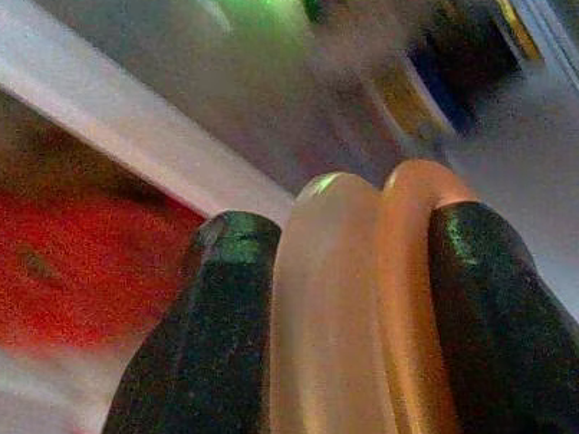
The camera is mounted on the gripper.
**Find the depth of the point at 361,331. Roughly is fine.**
The point at 361,331 sits about 7 cm away.

**How far is the point at 312,305 located from the point at 85,122? Roughly is fine.**
Close to 11 cm.

**dist the point at 502,338 to the point at 361,331? Roughly is fine.**
Looks like 2 cm.

**Say the depth of the point at 457,257. Roughly is fine.**
It's roughly 8 cm from the lens.

**What's the z-distance of the point at 415,428 from the camera? Roughly is fine.**
Roughly 6 cm.

